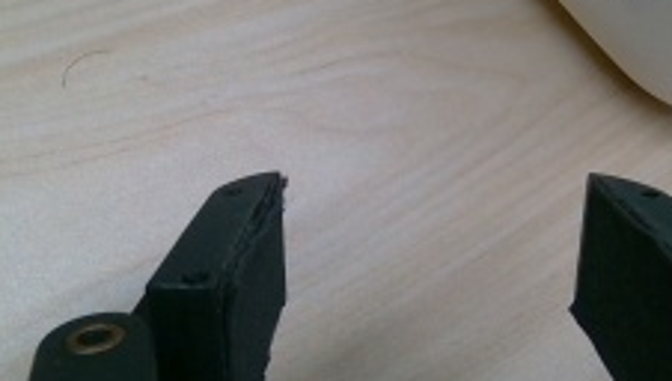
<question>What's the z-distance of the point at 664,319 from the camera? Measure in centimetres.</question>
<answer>7 cm.</answer>
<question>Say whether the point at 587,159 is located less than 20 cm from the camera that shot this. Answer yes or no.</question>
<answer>Yes.</answer>
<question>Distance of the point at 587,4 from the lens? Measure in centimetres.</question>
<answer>16 cm.</answer>
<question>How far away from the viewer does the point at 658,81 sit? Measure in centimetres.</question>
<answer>16 cm.</answer>
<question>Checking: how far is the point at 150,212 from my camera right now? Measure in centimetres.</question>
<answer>14 cm.</answer>
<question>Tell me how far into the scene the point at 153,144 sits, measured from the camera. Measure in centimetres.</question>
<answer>15 cm.</answer>
